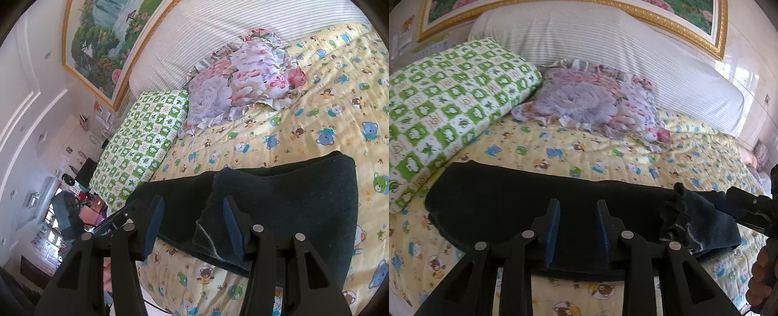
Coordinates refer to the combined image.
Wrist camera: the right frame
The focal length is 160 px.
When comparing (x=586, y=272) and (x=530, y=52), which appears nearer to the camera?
(x=586, y=272)

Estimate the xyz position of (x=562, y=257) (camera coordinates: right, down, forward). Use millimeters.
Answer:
(-21, 106, 145)

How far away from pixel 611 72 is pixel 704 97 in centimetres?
47.0

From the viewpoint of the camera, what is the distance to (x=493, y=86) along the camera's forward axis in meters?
0.339

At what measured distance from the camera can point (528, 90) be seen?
1.475 ft

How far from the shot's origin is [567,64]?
500 millimetres

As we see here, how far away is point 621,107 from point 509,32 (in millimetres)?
503

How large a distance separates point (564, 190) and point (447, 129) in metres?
0.250

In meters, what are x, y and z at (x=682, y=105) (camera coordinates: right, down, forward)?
(0.434, -0.229, 0.582)

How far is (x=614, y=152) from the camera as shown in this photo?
1.174 ft

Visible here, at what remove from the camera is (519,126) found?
37.4 cm

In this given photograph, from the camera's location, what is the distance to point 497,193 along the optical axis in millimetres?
174

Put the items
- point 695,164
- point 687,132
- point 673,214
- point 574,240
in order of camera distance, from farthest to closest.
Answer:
point 687,132, point 695,164, point 673,214, point 574,240

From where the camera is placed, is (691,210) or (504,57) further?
(504,57)

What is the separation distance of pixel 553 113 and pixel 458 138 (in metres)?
0.250

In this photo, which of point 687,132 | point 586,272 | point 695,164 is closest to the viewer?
point 586,272

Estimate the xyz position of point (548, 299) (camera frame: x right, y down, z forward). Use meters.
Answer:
(-0.035, 0.150, 0.117)

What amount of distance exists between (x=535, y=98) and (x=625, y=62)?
13.64 inches

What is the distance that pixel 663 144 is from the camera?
430mm

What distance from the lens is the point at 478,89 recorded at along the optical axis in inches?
11.97

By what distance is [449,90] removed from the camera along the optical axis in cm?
23.8

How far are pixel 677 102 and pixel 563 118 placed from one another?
504mm

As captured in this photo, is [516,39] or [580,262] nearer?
[580,262]
